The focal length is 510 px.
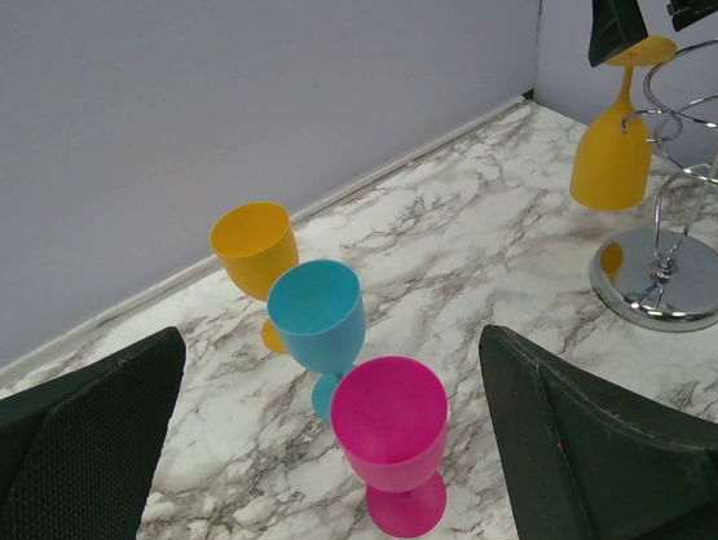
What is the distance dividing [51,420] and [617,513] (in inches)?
3.56

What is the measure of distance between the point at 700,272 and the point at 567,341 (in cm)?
17.2

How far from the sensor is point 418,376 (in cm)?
37.6

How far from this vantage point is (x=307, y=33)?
650 millimetres

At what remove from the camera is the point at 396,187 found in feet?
2.595

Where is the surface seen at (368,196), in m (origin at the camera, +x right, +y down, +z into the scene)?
(0.014, -0.114, 0.786)

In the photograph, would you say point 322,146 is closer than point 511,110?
Yes

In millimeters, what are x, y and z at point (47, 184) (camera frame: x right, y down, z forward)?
(-357, -98, 574)

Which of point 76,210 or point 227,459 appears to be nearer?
point 227,459

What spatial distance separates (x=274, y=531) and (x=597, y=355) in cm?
37.0

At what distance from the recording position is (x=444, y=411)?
1.141ft

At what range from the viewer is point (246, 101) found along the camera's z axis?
65.4cm

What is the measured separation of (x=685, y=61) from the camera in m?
0.703

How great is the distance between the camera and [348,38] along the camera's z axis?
68.5cm

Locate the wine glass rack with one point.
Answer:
(663, 282)

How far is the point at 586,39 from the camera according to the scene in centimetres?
81.1

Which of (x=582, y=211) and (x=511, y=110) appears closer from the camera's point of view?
(x=582, y=211)

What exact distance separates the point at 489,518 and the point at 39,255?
58.3cm
